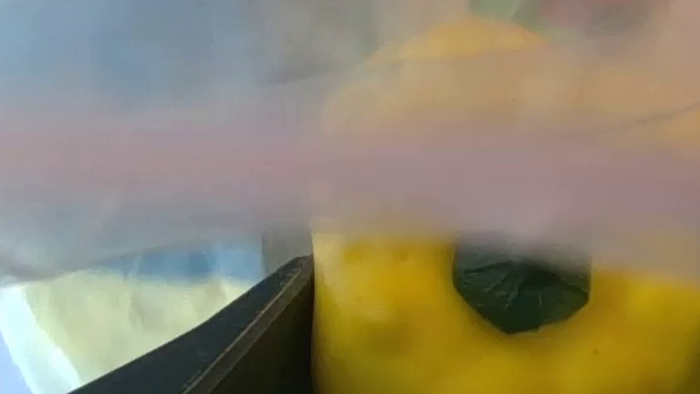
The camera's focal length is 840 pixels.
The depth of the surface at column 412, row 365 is 4.6in.
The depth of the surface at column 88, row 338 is 18.3in.
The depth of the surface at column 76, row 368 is 18.8in.
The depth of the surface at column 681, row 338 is 4.6in.
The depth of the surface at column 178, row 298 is 16.9in.
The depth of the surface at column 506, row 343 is 4.7in.
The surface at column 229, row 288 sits 16.5in from the camera.
